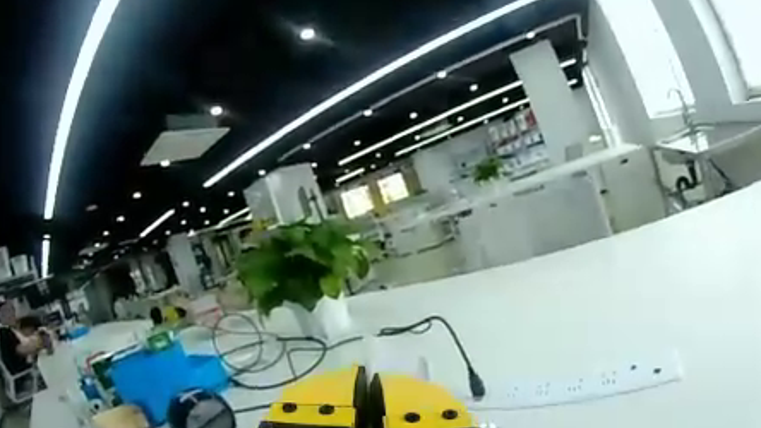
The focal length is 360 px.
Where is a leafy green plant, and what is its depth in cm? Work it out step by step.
Location: (302, 264)
Edges: (289, 224), (325, 295)
Apparent size = √((325 − 289)² + (295 − 224)²) = 80 px
True size ≈ 18.6 cm
Distance = focal length × true size / apparent size = 360 × 18.6 / 80 = 83.7 cm
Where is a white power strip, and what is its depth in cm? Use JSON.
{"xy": [633, 375], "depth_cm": 30.1}
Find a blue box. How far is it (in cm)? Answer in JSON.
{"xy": [149, 379], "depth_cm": 53.0}
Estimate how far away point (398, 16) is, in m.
3.408
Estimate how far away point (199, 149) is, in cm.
415.3
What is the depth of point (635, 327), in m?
0.388
